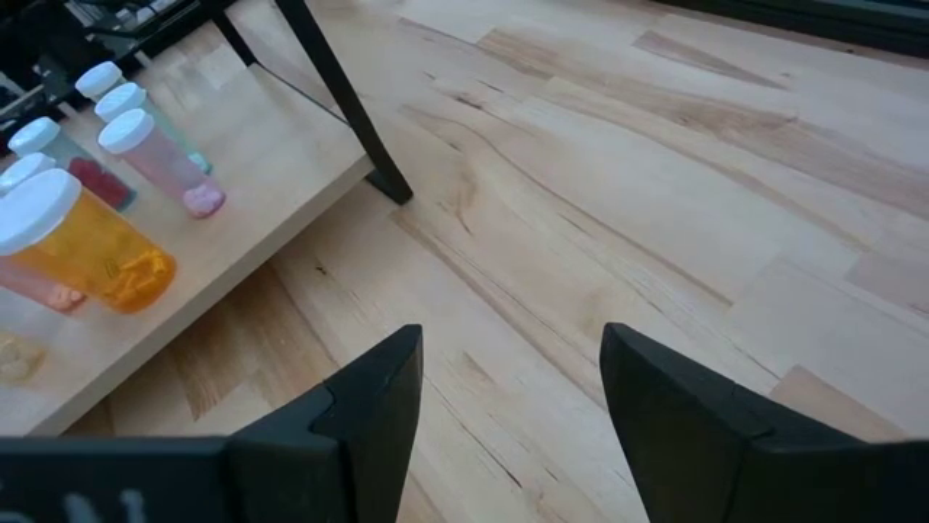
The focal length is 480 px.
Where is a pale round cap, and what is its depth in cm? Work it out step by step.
Pixel: (124, 99)
Edges: (96, 113), (144, 89)
Apparent span = √((144 - 96)² + (113 - 89)²) = 54 px
Actual span ≈ 2.9 cm
Depth = focal length · actual span / apparent span = 480 · 2.9 / 54 = 25.8 cm
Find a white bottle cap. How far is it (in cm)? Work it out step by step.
Pixel: (124, 132)
Edges: (107, 150), (145, 112)
Apparent span = √((145 - 107)² + (150 - 112)²) = 54 px
Actual span ≈ 2.6 cm
Depth = focal length · actual span / apparent span = 480 · 2.6 / 54 = 23.1 cm
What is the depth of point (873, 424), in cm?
16.3
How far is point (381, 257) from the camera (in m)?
0.277
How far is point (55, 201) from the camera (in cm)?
20.3
